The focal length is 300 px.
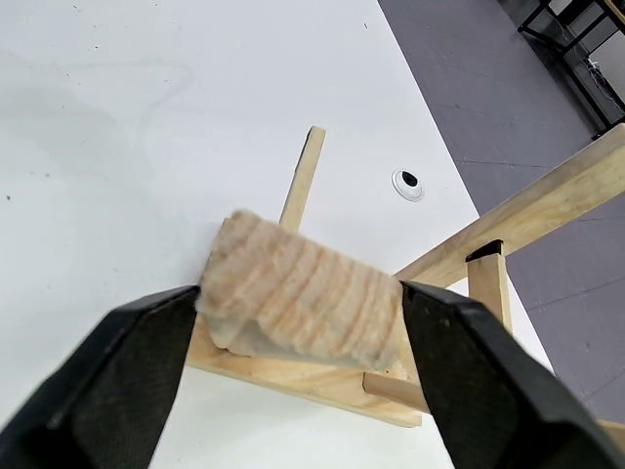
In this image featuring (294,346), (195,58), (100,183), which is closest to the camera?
(294,346)

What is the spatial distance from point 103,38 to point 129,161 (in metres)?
0.173

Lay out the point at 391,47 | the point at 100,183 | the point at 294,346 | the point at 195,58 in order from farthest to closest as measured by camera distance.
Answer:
the point at 391,47, the point at 195,58, the point at 100,183, the point at 294,346

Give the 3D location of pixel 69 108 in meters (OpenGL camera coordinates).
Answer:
(-0.235, 0.152, -0.293)

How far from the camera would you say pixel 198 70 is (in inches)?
14.74

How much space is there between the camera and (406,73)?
0.570 meters

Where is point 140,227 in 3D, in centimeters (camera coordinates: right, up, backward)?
(-15.3, 3.2, -27.4)

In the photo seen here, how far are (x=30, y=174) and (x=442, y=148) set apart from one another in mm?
556

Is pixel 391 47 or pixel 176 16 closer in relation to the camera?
pixel 176 16

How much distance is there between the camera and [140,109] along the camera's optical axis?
0.322 metres

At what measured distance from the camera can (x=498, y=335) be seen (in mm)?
62

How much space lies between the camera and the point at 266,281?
0.324 feet

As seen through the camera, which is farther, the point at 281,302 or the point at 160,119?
the point at 160,119

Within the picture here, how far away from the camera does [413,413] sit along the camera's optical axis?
0.929 ft

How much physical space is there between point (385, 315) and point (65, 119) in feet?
1.164

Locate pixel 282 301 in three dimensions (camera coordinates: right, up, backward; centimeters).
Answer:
(-0.8, -1.3, -9.8)

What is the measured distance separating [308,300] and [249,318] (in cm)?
2.1

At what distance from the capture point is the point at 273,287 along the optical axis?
0.324 ft

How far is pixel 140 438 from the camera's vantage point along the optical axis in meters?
0.066

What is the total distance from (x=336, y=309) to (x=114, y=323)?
0.065 meters

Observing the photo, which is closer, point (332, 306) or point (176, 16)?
point (332, 306)

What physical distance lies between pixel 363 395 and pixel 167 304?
0.764 feet

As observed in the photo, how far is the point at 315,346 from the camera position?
9.8cm
